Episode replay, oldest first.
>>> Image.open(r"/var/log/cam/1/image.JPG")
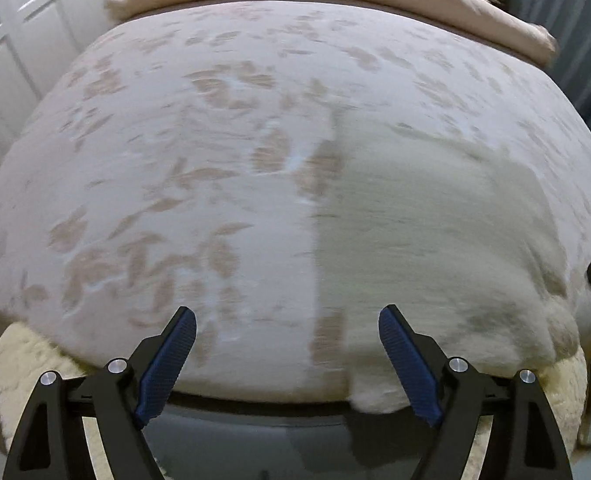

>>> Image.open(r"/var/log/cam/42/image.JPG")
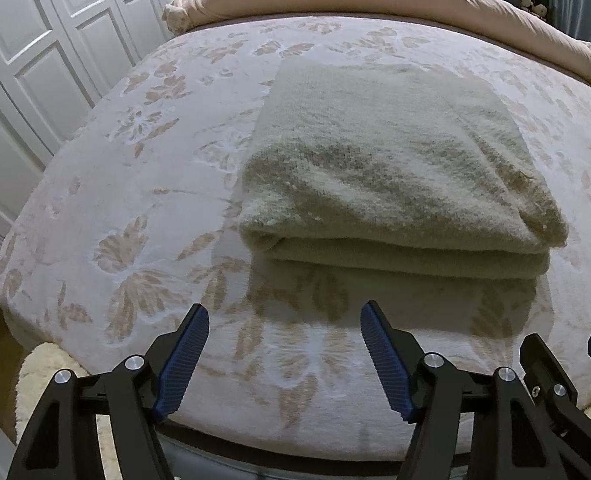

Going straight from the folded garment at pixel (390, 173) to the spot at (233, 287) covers 13.4 centimetres.
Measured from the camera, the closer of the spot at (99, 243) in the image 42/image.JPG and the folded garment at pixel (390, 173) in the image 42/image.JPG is the folded garment at pixel (390, 173) in the image 42/image.JPG.
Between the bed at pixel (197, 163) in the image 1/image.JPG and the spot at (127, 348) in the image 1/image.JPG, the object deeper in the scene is the bed at pixel (197, 163) in the image 1/image.JPG.
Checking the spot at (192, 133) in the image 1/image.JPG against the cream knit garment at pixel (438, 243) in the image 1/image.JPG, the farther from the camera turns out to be the spot at (192, 133) in the image 1/image.JPG.
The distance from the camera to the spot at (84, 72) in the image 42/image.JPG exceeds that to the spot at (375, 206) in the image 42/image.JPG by 59.7 centimetres.
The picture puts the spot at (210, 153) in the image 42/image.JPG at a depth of 27.2 centimetres.
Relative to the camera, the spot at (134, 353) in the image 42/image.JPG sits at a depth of 17.2 centimetres.
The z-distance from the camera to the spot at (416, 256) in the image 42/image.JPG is 16.7 centimetres.
